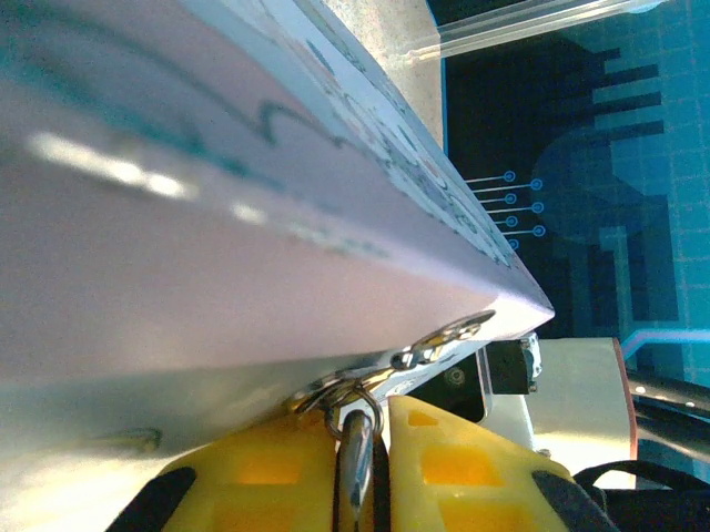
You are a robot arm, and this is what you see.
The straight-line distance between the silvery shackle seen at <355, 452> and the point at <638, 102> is 75.2 cm.
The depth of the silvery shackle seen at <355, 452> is 6.1 cm.
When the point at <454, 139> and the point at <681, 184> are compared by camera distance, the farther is the point at <454, 139>.
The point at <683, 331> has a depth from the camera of 56.9 cm.
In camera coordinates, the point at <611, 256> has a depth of 61.5 cm.
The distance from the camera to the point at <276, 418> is 7.9 cm.
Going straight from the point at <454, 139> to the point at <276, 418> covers 73.3 cm.
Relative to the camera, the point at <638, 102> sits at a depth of 62.8 cm.
